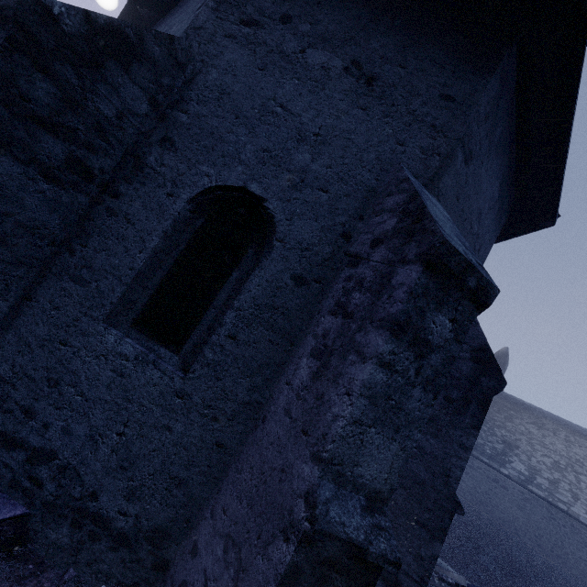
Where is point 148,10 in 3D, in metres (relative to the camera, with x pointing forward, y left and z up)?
(6.17, 3.06, 5.95)

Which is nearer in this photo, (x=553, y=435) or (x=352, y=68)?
(x=352, y=68)

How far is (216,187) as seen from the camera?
314 centimetres

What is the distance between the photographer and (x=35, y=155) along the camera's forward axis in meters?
2.45

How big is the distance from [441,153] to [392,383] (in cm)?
264

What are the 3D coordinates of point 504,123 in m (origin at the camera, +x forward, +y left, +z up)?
(4.03, -2.90, 2.34)

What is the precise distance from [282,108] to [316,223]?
138 centimetres

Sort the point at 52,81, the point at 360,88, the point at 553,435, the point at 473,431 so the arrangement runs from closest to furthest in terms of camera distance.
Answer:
the point at 52,81 → the point at 360,88 → the point at 473,431 → the point at 553,435

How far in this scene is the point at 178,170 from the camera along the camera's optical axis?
3117mm

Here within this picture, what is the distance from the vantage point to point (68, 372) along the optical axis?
2.77 metres

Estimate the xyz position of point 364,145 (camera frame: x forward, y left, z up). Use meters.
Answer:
(3.20, -0.77, 1.61)

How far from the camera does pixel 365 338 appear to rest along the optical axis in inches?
81.7

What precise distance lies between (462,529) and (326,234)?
1379 centimetres

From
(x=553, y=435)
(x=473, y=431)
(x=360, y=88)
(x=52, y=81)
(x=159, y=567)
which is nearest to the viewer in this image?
(x=52, y=81)

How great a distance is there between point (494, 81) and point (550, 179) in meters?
2.20

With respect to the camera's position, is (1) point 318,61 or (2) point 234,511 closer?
(2) point 234,511

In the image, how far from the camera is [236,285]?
3.08m

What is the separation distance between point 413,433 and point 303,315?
136cm

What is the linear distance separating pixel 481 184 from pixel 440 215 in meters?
2.16

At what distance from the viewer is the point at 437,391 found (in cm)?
209

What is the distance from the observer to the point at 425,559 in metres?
3.97

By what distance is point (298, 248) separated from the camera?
300 cm
